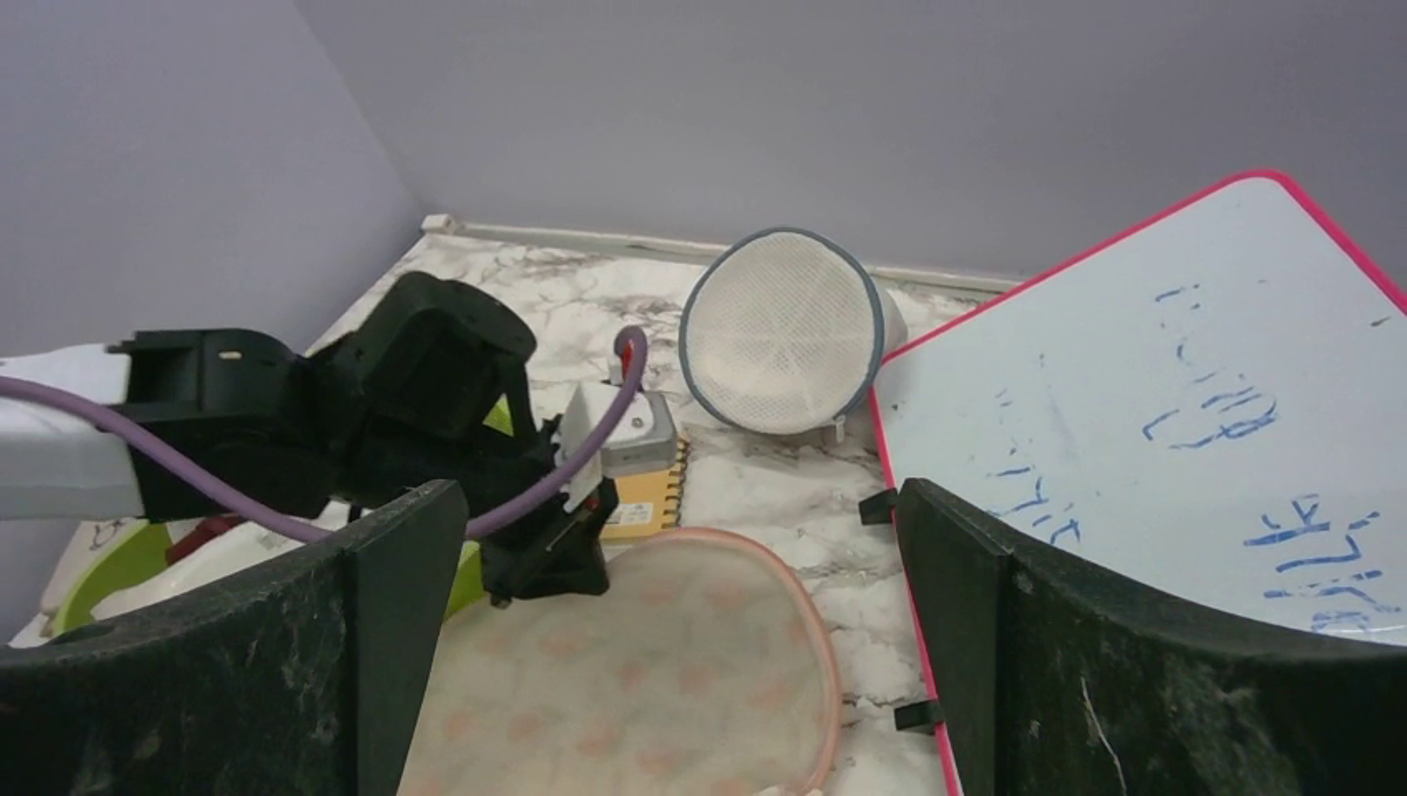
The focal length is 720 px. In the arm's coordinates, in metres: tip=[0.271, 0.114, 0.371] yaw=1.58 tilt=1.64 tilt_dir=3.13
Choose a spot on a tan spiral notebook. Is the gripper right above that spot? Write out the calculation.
Tan spiral notebook: pixel (647, 513)
Going straight down, the gripper lands: below the image
Gap right in the image ≈ -0.110 m
Gap up in the image ≈ 0.246 m
Image right, in the arm's axes = (cos(yaw), sin(yaw)) = (cos(1.58), sin(1.58)) = (-0.009, 1.000)
Image up, in the arm's axes = (-sin(yaw), cos(yaw)) = (-1.000, -0.009)
Move = gap right · image right + gap up · image up = -0.110 · (-0.009, 1.000) + 0.246 · (-1.000, -0.009) = (-0.245, -0.112) m
Target = tip + move = (0.271, 0.114) + (-0.245, -0.112) = (0.026, 0.002) m
Length of the move = √((-0.245)² + (-0.112)²) = 0.269 m
Lined up (within 0.02 m)? 0.269 ≥ 0.02, so no
